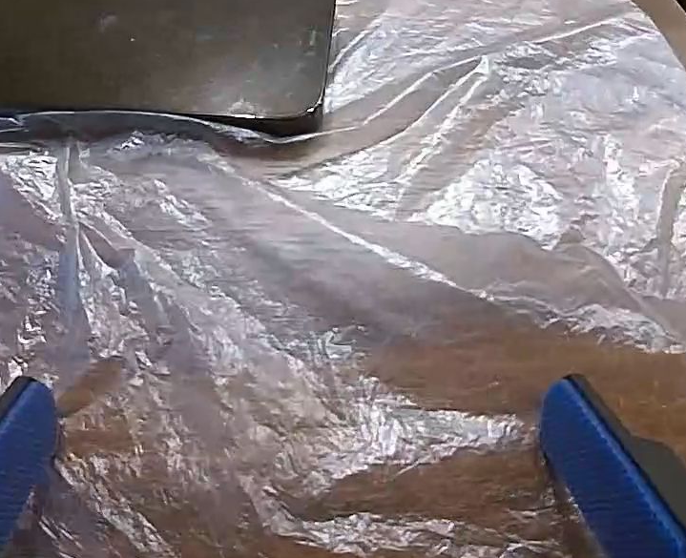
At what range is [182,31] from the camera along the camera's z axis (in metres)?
0.163

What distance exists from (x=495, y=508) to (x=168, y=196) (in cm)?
10.3

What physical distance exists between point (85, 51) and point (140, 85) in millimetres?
28

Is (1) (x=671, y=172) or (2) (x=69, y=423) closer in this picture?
(2) (x=69, y=423)

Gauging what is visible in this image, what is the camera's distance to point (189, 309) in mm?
124

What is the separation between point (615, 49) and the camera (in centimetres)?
18.1

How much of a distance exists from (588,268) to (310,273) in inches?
2.62

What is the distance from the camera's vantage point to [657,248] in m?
0.138

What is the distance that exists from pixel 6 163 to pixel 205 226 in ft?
0.211

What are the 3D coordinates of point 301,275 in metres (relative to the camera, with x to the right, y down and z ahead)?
(-0.009, -0.001, 0.129)

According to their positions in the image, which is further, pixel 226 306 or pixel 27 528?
pixel 226 306

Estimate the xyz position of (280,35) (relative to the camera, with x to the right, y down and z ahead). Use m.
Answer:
(-0.018, -0.072, 0.163)

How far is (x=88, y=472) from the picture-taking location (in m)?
0.105

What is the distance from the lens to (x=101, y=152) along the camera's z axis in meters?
0.145

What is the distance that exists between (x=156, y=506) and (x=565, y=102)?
153mm

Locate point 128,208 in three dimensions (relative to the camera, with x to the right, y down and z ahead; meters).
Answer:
(-0.052, -0.017, 0.136)

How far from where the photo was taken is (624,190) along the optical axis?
0.482 feet

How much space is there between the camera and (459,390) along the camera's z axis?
118 millimetres

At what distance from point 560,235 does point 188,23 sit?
0.413 feet

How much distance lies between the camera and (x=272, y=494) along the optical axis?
0.106 m

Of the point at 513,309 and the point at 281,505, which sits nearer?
the point at 281,505

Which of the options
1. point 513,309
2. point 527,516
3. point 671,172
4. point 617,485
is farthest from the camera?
point 671,172

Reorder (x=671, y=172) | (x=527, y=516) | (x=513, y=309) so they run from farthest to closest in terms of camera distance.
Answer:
(x=671, y=172) > (x=513, y=309) > (x=527, y=516)
